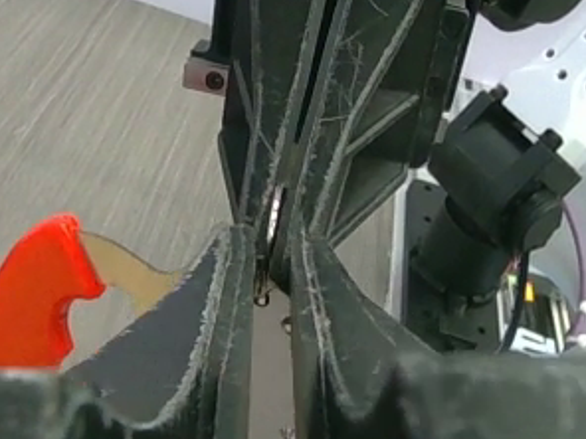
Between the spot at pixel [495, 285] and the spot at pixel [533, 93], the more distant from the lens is the spot at pixel [495, 285].
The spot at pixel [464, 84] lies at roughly 80 cm from the camera.
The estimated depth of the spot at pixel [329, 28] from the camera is 18 cm.
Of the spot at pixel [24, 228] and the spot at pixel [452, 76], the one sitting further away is the spot at pixel [24, 228].
